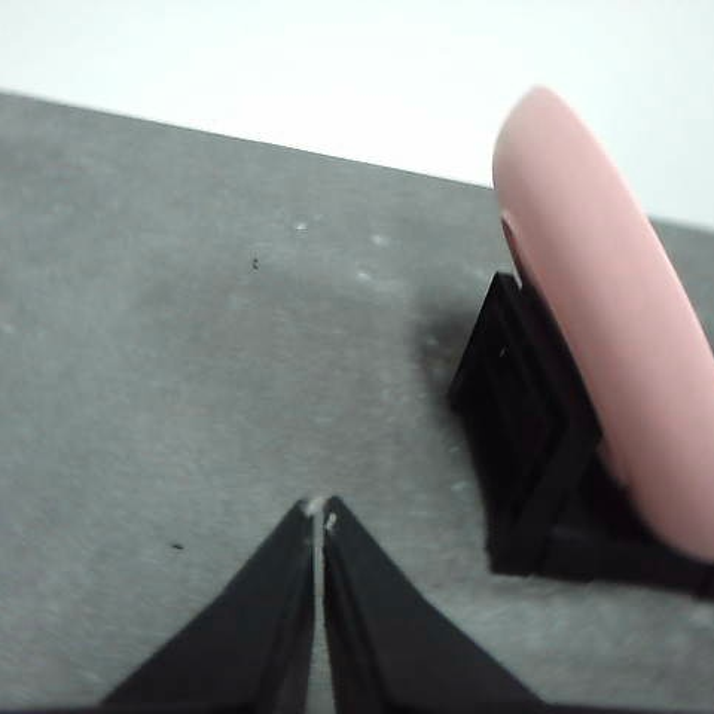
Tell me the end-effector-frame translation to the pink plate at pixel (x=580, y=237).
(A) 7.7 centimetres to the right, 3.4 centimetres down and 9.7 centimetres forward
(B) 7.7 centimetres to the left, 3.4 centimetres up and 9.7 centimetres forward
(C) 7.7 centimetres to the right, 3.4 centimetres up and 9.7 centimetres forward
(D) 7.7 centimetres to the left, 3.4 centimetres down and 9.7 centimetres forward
C
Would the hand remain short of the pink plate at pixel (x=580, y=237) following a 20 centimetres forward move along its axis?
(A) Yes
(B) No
B
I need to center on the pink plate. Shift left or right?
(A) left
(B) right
B
